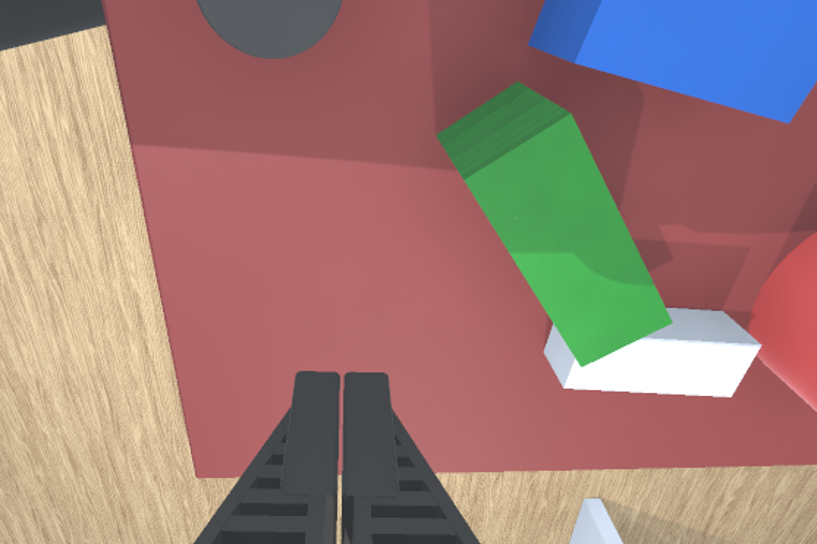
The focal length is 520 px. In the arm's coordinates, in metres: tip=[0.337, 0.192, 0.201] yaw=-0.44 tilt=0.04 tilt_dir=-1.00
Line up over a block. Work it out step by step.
Block: at (556, 220)
Where the gripper would land: (335, 158)
Error right in the picture ≈ 0.080 m
Error up in the picture ≈ -0.003 m
Picture right, in the arm's axes = (cos(yaw), sin(yaw)) = (cos(-0.44), sin(-0.44)) = (0.905, -0.426)
Picture up, in the arm's axes = (-sin(yaw), cos(yaw)) = (0.426, 0.905)
Move = error right · picture right + error up · picture up = 0.080 · (0.905, -0.426) + (-0.003) · (0.426, 0.905) = (0.071, -0.037) m
Target = tip + move = (0.337, 0.192) + (0.071, -0.037) = (0.408, 0.155) m
Distance to move = √(0.071² + (-0.037)²) = 0.080 m
Lined up to begin with (within 0.02 m)? 0.080 ≥ 0.02, so no
